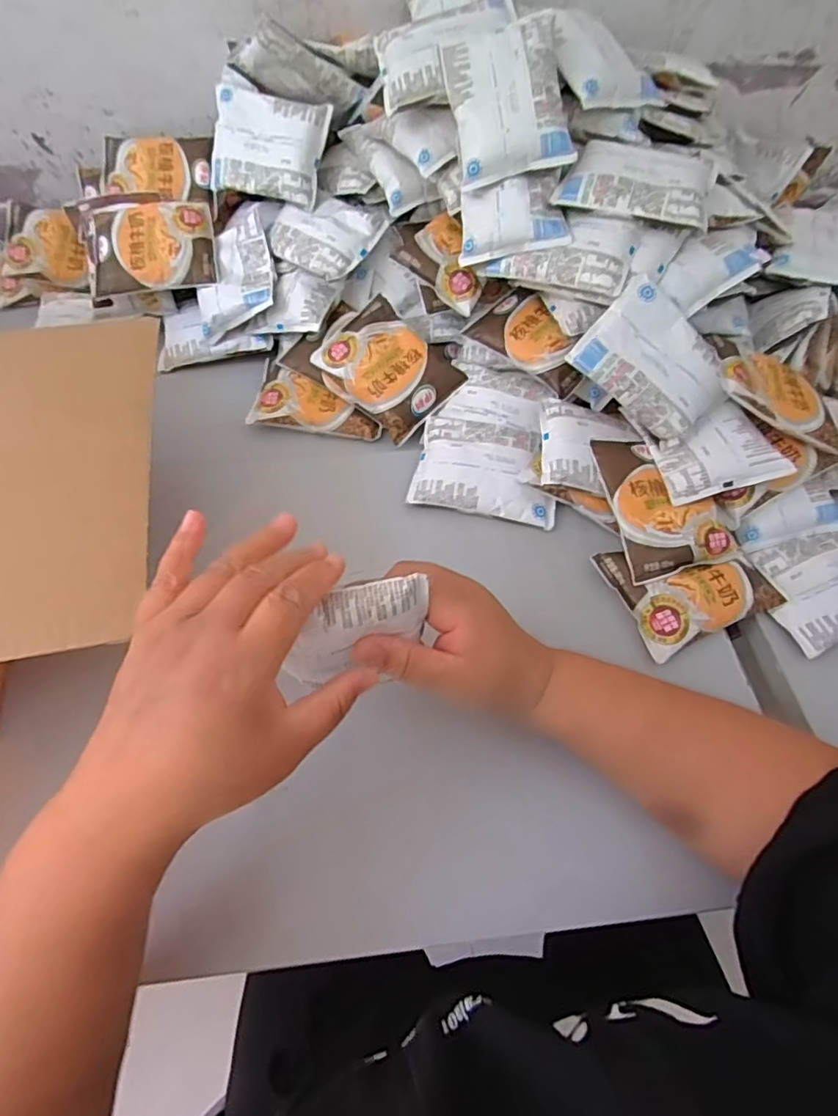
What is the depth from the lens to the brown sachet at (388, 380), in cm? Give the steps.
Edge pixels: (325, 338), (421, 428)
Physical size parallel to the image plane ~ 13.0 cm
Size in pixels = sqrt((421 - 325)**2 + (428 - 338)**2) = 132 px
Focal length ~ 580 px
Depth = focal length * physical size / size in pixels = 580 * 13.0 / 132 = 57.1 cm
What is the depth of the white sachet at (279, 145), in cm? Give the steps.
Edge pixels: (214, 133), (323, 153)
Physical size parallel to the image plane ~ 11.4 cm
Size in pixels = sqrt((323 - 214)**2 + (153 - 133)**2) = 111 px
Depth = focal length * physical size / size in pixels = 580 * 11.4 / 111 = 59.6 cm
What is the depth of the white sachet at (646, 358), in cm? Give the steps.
Edge pixels: (604, 311), (709, 413)
Physical size parallel to the image plane ~ 12.3 cm
Size in pixels = sqrt((709 - 604)**2 + (413 - 311)**2) = 146 px
Depth = focal length * physical size / size in pixels = 580 * 12.3 / 146 = 48.9 cm
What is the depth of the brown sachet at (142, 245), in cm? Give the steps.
Edge pixels: (85, 247), (214, 247)
Physical size parallel to the image plane ~ 13.5 cm
Size in pixels = 214 - 85 = 129 px
Depth = focal length * physical size / size in pixels = 580 * 13.5 / 129 = 60.7 cm
